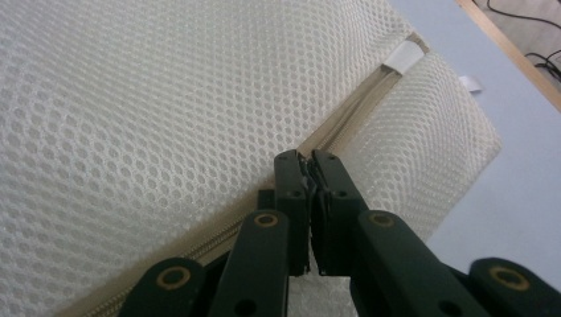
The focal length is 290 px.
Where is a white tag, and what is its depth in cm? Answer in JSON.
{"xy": [405, 58], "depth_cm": 15.5}
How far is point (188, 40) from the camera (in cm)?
10.9
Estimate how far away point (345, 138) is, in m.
0.113
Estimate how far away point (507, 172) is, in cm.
16.5
